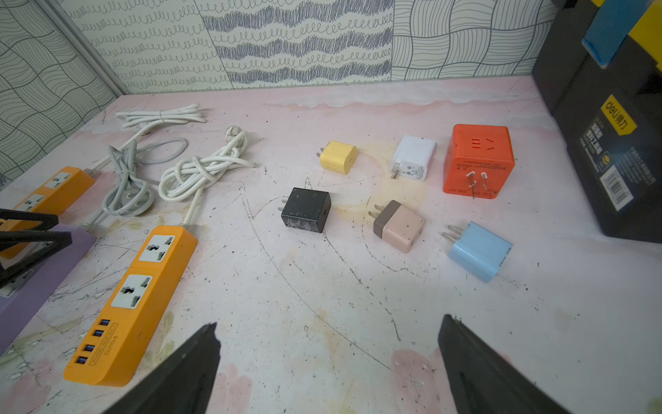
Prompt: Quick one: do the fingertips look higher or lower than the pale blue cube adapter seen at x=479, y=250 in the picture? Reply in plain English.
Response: In the picture, the fingertips appear lower than the pale blue cube adapter seen at x=479, y=250.

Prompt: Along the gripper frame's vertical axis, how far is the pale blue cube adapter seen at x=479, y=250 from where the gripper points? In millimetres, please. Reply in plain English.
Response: It's 54 mm down in the gripper's frame.

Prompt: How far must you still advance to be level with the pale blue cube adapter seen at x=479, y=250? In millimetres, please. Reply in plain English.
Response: I'd say 124 mm.

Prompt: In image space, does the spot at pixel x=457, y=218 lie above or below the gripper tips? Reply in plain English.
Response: The spot at pixel x=457, y=218 appears above the gripper tips in the camera image.

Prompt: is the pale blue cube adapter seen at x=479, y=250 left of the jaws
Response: No

